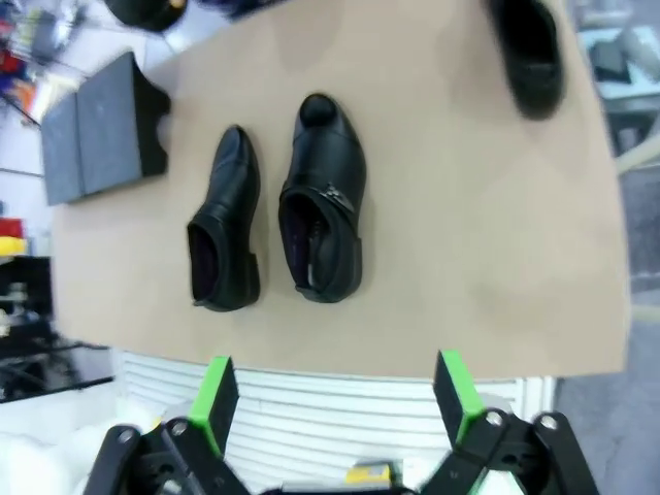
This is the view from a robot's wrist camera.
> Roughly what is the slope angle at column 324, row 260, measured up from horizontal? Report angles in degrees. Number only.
38
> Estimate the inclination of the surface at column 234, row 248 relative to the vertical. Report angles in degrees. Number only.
5
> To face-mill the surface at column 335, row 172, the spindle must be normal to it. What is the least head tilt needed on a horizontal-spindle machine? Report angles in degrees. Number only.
35
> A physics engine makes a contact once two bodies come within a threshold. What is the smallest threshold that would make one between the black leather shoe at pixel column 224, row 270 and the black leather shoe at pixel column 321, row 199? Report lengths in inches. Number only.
3.1
